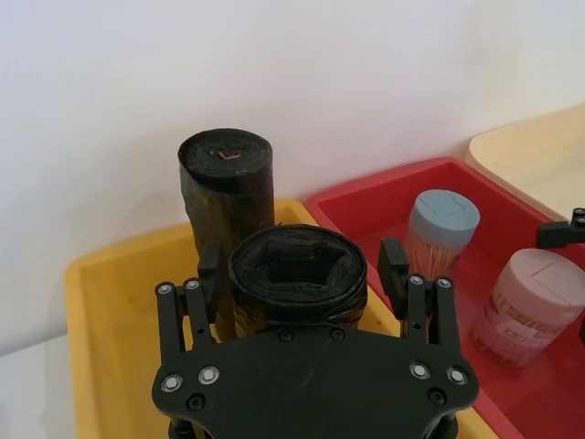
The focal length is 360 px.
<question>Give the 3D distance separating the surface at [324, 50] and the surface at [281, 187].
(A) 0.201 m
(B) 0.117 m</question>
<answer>B</answer>
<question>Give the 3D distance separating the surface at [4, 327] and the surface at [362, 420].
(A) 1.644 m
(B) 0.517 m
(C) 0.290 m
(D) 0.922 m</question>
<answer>C</answer>
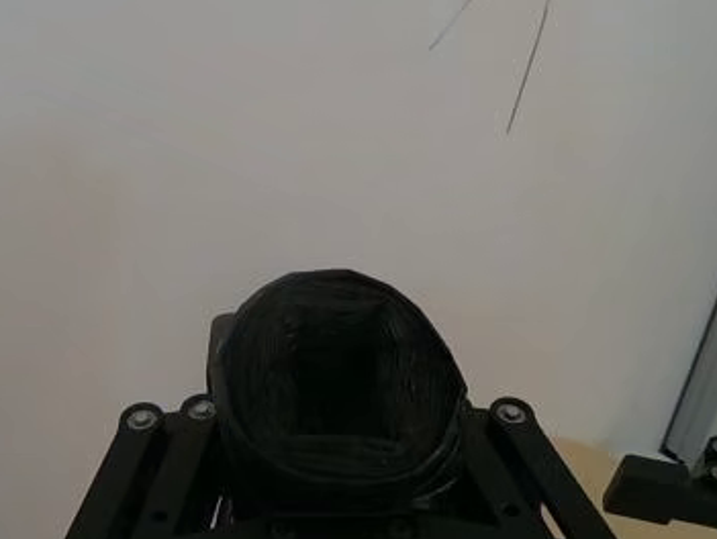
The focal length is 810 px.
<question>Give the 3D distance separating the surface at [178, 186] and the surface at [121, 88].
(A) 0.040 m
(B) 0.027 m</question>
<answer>A</answer>
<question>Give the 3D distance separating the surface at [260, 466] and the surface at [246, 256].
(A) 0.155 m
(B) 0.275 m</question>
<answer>A</answer>
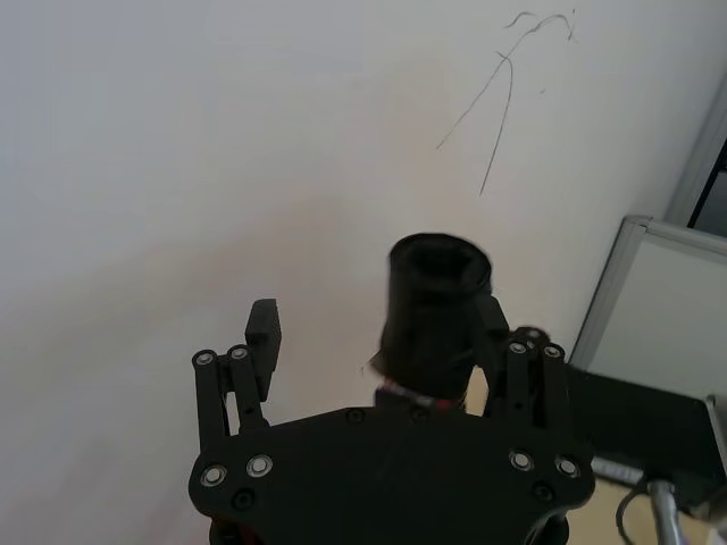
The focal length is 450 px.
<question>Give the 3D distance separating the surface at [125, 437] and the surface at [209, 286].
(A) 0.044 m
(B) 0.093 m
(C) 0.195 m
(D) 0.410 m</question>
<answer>B</answer>
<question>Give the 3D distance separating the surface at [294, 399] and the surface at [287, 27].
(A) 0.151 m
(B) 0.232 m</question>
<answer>B</answer>
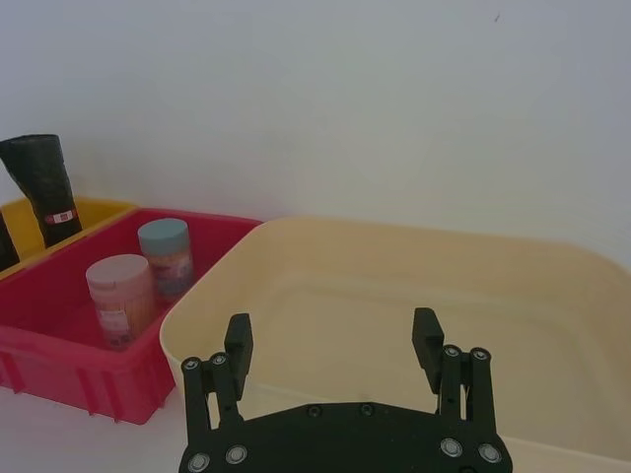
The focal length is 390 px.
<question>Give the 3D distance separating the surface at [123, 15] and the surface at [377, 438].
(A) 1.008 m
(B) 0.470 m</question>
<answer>B</answer>
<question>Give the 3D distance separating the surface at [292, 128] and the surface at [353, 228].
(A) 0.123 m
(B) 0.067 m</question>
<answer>A</answer>
